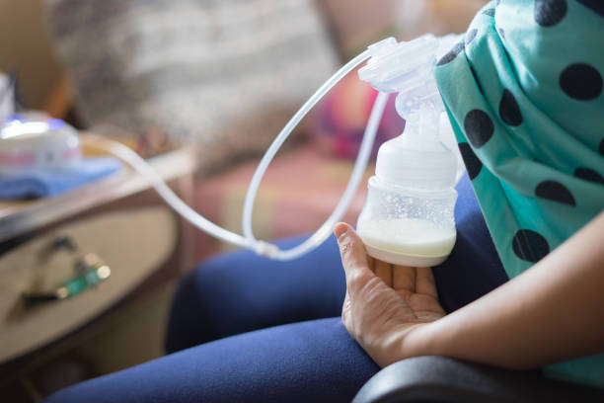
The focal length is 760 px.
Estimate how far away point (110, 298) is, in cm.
73.0
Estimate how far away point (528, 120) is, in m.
0.45
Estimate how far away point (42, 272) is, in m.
0.66
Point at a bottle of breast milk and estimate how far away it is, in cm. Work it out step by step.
Pixel: (411, 163)
Edge pixels: (409, 42), (413, 266)
Size in the image = √((413 - 409)² + (266 - 42)²) = 224 px
Physical size ≈ 15.0 cm
Depth = focal length × physical size / size in the image = 760 × 15.0 / 224 = 50.9 cm
